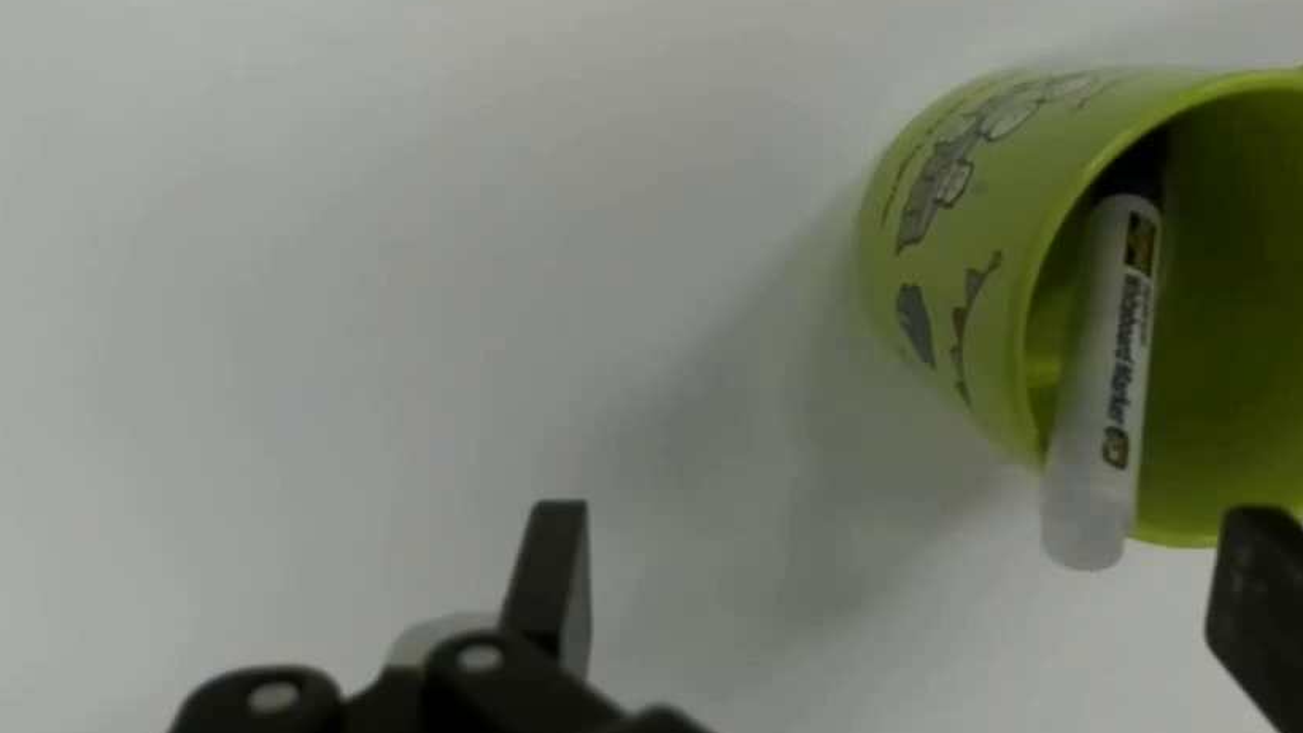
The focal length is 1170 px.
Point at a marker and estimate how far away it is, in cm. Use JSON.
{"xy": [1111, 360], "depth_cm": 21.3}
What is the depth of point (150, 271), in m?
0.272
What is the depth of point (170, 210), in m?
0.269
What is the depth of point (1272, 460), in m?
0.228
